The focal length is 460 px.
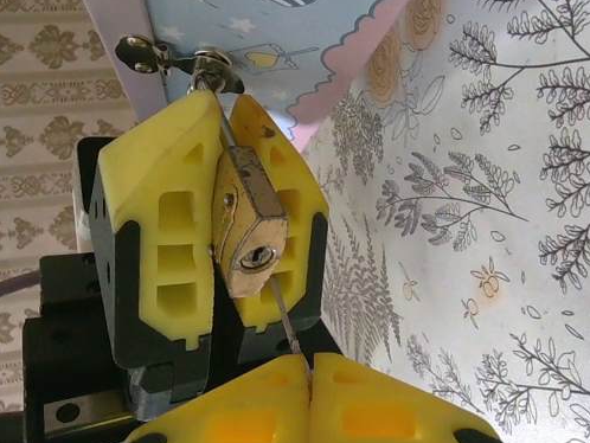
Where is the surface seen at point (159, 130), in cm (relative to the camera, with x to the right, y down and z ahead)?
(-3.5, -2.3, 11.8)

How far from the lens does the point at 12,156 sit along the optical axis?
0.710 meters

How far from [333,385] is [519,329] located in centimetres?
8.0

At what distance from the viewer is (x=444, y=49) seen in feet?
0.496

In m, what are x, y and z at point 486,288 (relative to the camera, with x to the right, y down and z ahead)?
(0.060, 0.021, 0.145)

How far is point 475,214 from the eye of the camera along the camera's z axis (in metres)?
0.146

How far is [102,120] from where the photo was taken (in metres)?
0.731

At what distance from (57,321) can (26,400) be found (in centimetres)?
2.4

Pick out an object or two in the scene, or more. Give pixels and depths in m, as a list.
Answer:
- padlock (247, 229): 0.104 m
- key (284, 322): 0.134 m

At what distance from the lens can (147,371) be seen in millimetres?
123

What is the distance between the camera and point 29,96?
0.710 meters

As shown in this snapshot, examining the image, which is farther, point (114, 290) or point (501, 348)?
point (501, 348)

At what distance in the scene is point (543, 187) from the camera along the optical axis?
11.5 centimetres

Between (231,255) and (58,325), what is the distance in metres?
0.075

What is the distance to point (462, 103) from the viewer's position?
14.5cm

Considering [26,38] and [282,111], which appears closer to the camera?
[282,111]

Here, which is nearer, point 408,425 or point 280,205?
point 408,425

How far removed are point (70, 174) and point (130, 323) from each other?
27.21 inches
